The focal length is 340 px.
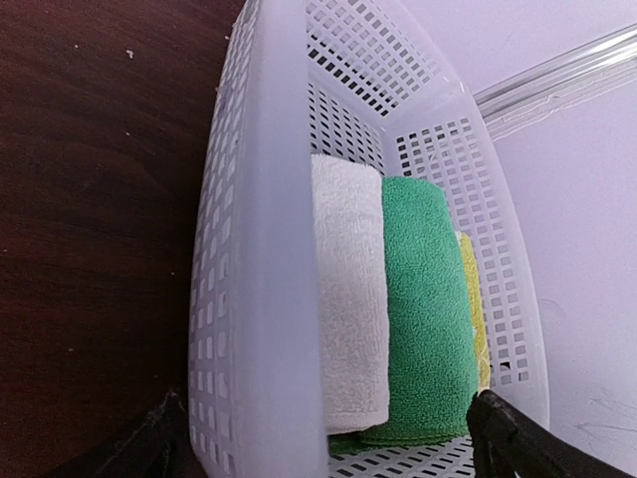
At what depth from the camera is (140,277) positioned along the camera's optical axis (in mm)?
127

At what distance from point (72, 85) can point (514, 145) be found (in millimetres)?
478

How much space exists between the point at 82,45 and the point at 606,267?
48.4cm

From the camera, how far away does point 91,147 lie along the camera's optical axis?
12.2 cm

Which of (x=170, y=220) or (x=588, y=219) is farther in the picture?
(x=588, y=219)

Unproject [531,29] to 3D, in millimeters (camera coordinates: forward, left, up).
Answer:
(297, -249, 248)

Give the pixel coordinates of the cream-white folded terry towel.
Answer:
[347, 298]

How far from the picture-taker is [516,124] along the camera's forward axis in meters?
0.401

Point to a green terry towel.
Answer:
[428,309]

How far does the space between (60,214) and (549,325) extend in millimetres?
427

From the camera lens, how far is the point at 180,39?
0.177 m

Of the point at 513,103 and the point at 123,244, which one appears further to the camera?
the point at 513,103

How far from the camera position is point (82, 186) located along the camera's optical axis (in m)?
0.116

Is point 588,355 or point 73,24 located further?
point 588,355

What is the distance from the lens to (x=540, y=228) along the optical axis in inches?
13.79

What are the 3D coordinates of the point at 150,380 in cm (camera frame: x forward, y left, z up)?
(11.6, 7.0, -5.8)

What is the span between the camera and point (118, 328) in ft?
0.371

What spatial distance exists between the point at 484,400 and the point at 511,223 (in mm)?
206

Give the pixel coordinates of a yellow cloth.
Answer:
[476,319]

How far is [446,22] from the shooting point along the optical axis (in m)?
0.302

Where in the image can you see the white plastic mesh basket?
(249,250)
